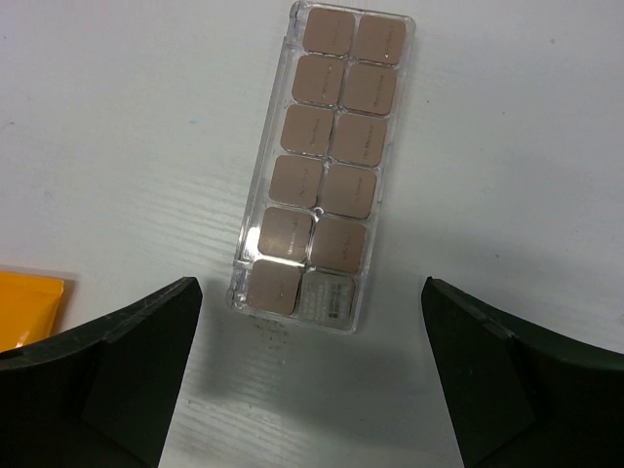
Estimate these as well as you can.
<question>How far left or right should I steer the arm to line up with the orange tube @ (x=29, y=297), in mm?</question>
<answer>Left by 112 mm</answer>
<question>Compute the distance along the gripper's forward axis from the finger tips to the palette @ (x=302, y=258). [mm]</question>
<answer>7 mm</answer>
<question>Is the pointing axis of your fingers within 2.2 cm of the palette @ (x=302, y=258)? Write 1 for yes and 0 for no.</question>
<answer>1</answer>
